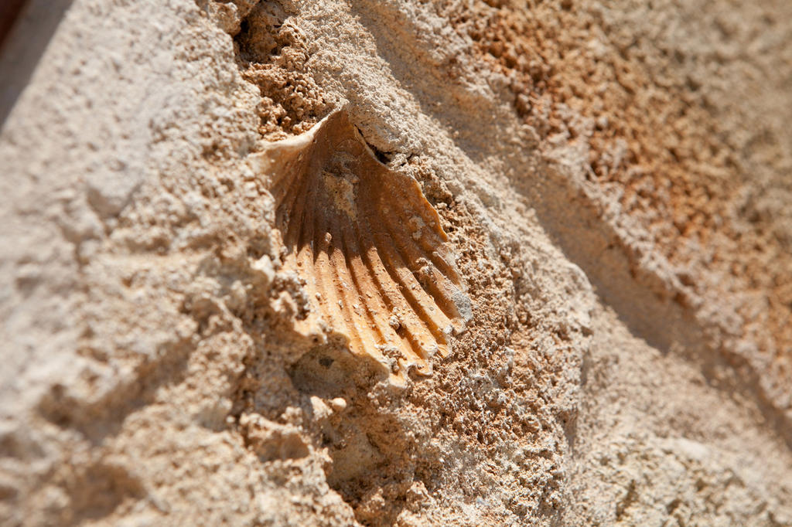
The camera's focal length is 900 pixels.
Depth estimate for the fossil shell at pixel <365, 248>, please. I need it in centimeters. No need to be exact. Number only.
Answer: 12
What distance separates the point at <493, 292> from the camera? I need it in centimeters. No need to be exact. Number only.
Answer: 13
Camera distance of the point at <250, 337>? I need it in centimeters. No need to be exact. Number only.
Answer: 11
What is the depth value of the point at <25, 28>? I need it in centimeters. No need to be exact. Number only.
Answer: 10
